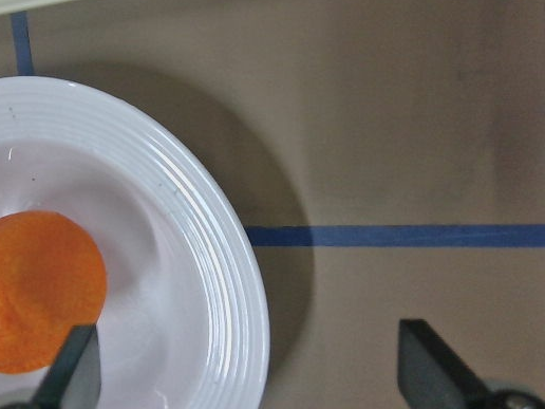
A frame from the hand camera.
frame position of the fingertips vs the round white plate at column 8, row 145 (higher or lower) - Lower
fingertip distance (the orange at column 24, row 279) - 9.8 cm
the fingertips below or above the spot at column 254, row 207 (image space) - Below
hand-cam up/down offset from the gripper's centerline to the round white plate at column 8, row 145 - Up: 5.6 cm
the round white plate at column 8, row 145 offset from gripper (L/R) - Left: 11.1 cm
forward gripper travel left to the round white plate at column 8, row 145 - 8.6 cm
